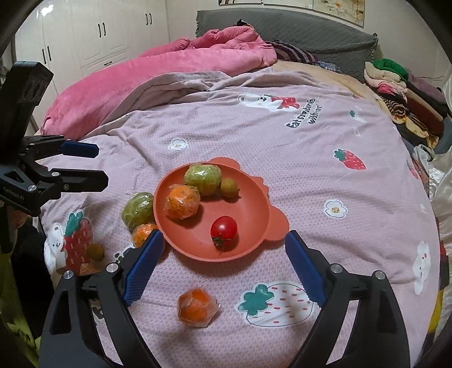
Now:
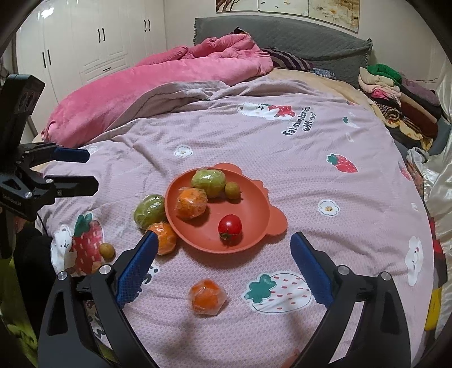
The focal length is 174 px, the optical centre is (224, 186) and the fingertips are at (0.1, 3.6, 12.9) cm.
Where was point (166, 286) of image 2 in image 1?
[154, 292]
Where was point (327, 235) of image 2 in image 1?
[334, 240]
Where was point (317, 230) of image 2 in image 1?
[323, 234]
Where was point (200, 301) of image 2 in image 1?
[187, 314]
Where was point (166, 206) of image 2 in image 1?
[154, 205]
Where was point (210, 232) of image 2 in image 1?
[203, 235]
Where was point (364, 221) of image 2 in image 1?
[372, 224]
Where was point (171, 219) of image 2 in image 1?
[158, 221]
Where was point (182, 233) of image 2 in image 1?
[170, 237]
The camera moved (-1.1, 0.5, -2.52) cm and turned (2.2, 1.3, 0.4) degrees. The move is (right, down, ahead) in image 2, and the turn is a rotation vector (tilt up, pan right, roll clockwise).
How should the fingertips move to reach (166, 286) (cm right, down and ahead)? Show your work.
In image 1: (154, 292)
Lens distortion: too large to triangulate
Estimated depth: about 17.3 cm
Right of the camera: about -6.8 cm
Down from the camera: about 11.8 cm
Offset = (right, down, depth) - fingertips = (-6.8, 11.8, 17.3) - (0.1, 3.6, 12.9) = (-6.9, 8.2, 4.4) cm
Would the fingertips close on that exact spot? no
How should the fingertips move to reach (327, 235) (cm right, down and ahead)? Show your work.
In image 1: (334, 240)
Lens distortion: too large to triangulate
Estimated depth: about 19.2 cm
Right of the camera: about 13.6 cm
Down from the camera: about 6.3 cm
Offset = (right, down, depth) - fingertips = (13.6, 6.3, 19.2) - (0.1, 3.6, 12.9) = (13.5, 2.7, 6.3) cm
Would the fingertips close on that exact spot? no
